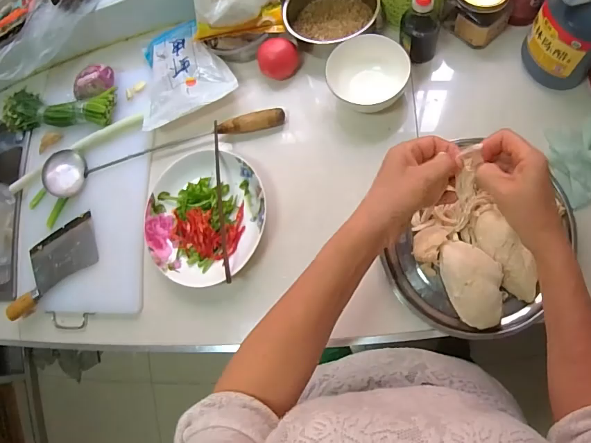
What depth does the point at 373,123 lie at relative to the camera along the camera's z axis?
0.639 m

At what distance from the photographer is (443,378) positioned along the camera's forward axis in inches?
16.51

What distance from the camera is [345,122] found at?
649mm

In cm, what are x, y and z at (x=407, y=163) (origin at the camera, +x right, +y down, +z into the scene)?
(10.2, -5.5, 38.5)

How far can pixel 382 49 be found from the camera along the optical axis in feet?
1.970

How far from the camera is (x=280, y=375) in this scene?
14.35 inches

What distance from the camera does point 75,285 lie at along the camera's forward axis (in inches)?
27.80

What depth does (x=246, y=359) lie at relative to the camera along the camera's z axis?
1.207 ft

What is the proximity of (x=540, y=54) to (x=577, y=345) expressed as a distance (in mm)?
458

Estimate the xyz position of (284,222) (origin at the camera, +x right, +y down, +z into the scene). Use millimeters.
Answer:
(-16, 1, 632)

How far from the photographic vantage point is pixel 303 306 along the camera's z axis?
37.1 cm

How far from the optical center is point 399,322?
56.6 centimetres

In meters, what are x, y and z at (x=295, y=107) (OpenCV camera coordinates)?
(-0.006, -0.184, 0.682)
